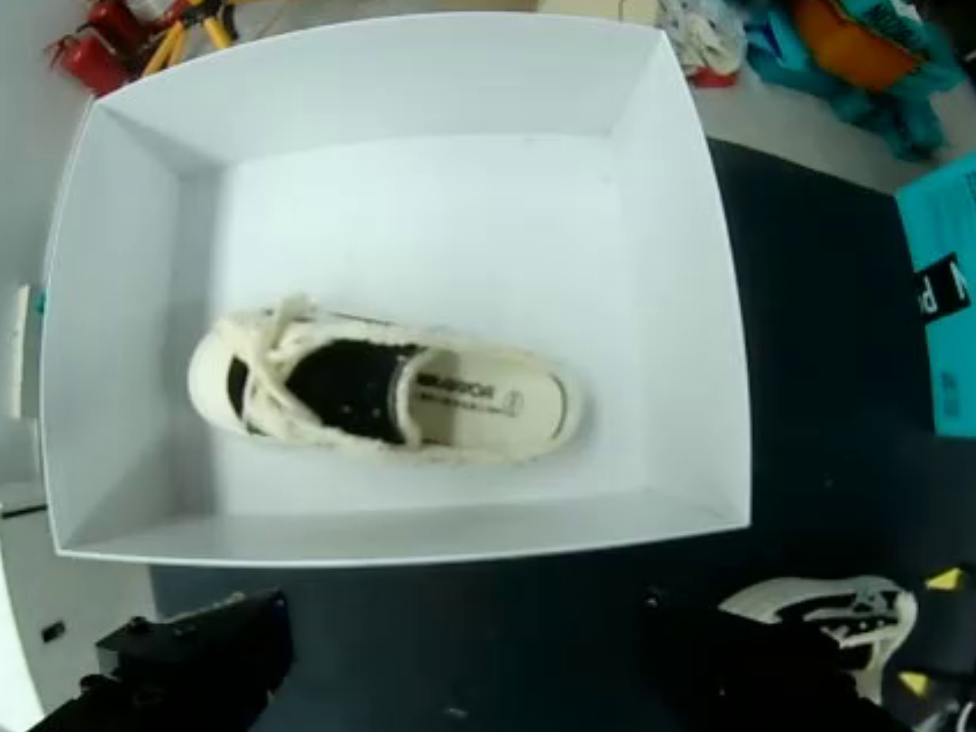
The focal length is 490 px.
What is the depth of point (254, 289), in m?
0.34
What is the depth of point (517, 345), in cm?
34.3
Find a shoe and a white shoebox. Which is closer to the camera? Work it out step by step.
Shoe: pixel (294, 372), depth: about 27.7 cm
White shoebox: pixel (492, 176), depth: about 34.0 cm
Compare the depths: 27.7 < 34.0
Closer: shoe
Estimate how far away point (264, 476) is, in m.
0.34
